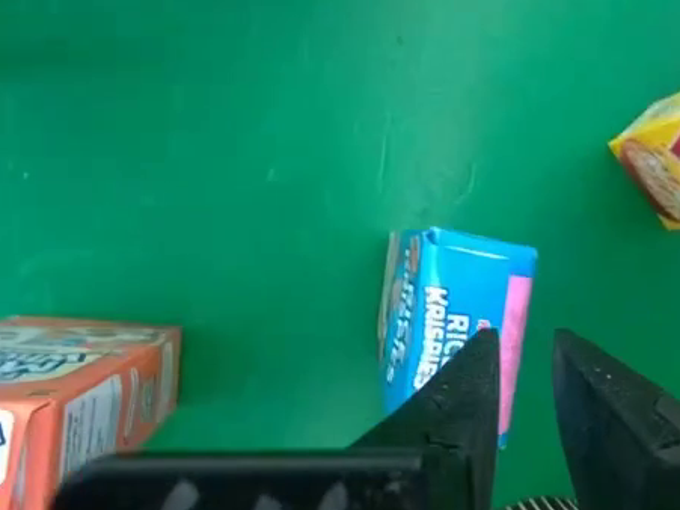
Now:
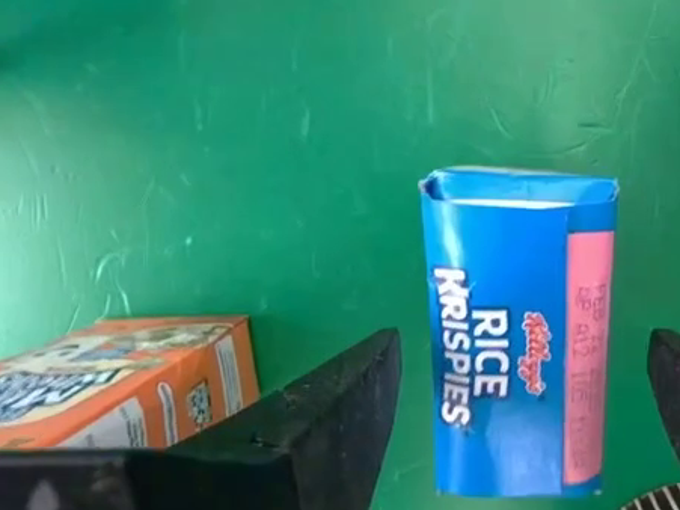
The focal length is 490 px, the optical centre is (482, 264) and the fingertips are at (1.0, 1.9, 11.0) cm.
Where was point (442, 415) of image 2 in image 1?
[413, 383]
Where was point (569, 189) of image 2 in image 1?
[508, 249]
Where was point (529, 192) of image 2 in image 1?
[486, 248]
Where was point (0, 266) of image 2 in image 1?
out of view
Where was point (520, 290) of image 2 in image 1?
[478, 305]
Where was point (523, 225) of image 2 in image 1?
[483, 266]
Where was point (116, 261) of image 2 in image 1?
[51, 265]
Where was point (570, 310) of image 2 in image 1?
[505, 321]
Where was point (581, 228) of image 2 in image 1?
[516, 273]
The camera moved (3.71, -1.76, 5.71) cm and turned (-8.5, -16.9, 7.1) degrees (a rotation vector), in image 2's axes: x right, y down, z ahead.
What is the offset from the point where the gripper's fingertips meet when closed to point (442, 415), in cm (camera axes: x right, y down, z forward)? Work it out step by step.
In image 1: (413, 383)
Lens distortion: small
With the camera's turn undone = (413, 383) rotated by (8.5, 16.9, -7.1) degrees = (569, 307)
Parallax in x = 569 − 442 = 127 px
Pixels from centre = 569 − 482 = 87 px
Depth = (focal length × move right − pixels from centre × move ahead) ÷ parallax = (490 × 3.71 − 87 × 5.71) ÷ 127 = (1817.9 − 496.77) ÷ 127 = 1321.13 ÷ 127 = 10.4 cm
Right of the camera = (x − centre x) × depth ÷ focal length = (442 − 482) × 10.4 ÷ 490 = -0.8 cm
Down from the camera = (y − centre y) × depth ÷ focal length = (415 − 264) × 10.4 ÷ 490 = 3.2 cm
From the fingertips = (right, down, depth) − fingertips = (-0.8, 3.2, 10.4) − (1.0, 1.9, 11.0) = (-1.8, 1.3, -0.6) cm
Between the fingers? maybe
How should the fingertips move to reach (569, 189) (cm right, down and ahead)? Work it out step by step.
In image 1: (508, 249)
Lens distortion: small
With the camera's turn undone = (508, 249) rotated by (8.5, 16.9, -7.1) degrees = (654, 159)
Parallax in x = 654 − 569 = 85 px
Pixels from centre = 654 − 482 = 172 px
Depth = (focal length × move right − pixels from centre × move ahead) ÷ parallax = (490 × 3.71 − 172 × 5.71) ÷ 85 = (1817.9 − 982.12) ÷ 85 = 835.78 ÷ 85 = 9.8 cm
Right of the camera = (x − centre x) × depth ÷ focal length = (569 − 482) × 9.8 ÷ 490 = 1.7 cm
Down from the camera = (y − centre y) × depth ÷ focal length = (189 − 264) × 9.8 ÷ 490 = -1.5 cm
From the fingertips = (right, down, depth) − fingertips = (1.7, -1.5, 9.8) − (1.0, 1.9, 11.0) = (0.7, -3.4, -1.2) cm
Between the fingers? no
